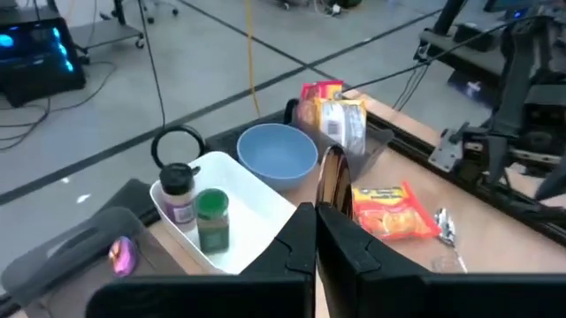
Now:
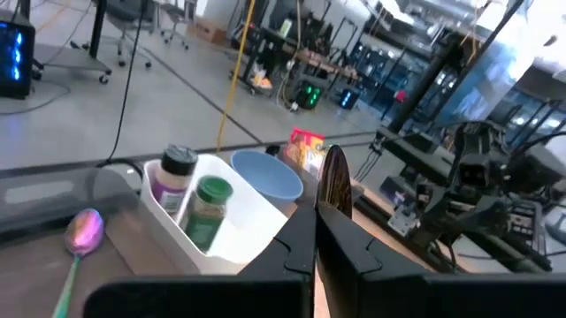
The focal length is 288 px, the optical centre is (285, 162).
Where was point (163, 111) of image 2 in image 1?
[201, 60]
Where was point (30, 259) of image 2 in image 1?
[89, 288]
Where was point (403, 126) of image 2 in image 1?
[455, 19]
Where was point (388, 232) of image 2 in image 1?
[432, 171]
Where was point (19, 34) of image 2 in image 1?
[55, 28]
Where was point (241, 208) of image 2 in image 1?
[255, 197]
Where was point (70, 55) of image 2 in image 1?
[103, 29]
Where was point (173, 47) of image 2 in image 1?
out of view
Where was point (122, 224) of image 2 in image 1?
[151, 241]
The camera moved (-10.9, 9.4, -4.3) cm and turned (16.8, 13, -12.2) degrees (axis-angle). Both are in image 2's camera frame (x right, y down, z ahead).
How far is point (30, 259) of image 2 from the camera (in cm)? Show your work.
Same point in image 1: (89, 288)
Lens distortion: small
Without the rotation = (89, 288) rotated by (-16.8, -13, 12.2) degrees = (-135, 380)
Parallax in x = -135 - 30 = -165 px
Pixels from centre = -135 - 285 = -420 px
Depth = (focal length × move right - pixels from centre × move ahead) / parallax = (288 × (-10.9) - (-420) × (-4.3)) / (-165) = (-3139.2 - 1806) / (-165) = -4945.2 / (-165) = 30.0 cm
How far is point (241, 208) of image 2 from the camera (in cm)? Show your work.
Same point in image 1: (255, 197)
Lens distortion: small
Without the rotation = (255, 197) rotated by (-16.8, -13, 12.2) degrees = (163, 277)
Parallax in x = 163 - 241 = -78 px
Pixels from centre = 163 - 285 = -122 px
Depth = (focal length × move right - pixels from centre × move ahead) / parallax = (288 × (-10.9) - (-122) × (-4.3)) / (-78) = (-3139.2 - 524.6) / (-78) = -3663.8 / (-78) = 47.0 cm
